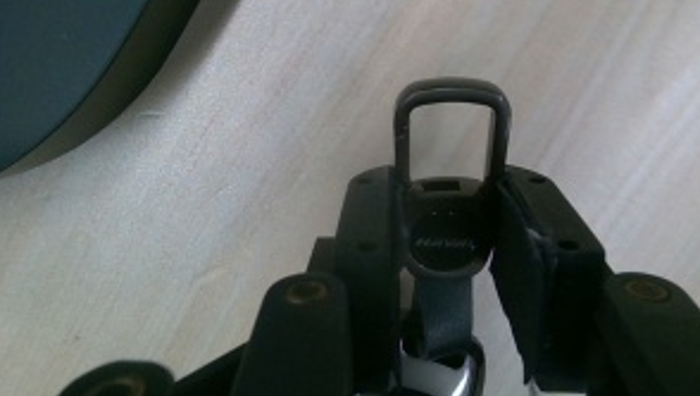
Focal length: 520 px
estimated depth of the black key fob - 9 centimeters
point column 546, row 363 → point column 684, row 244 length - 10 centimeters
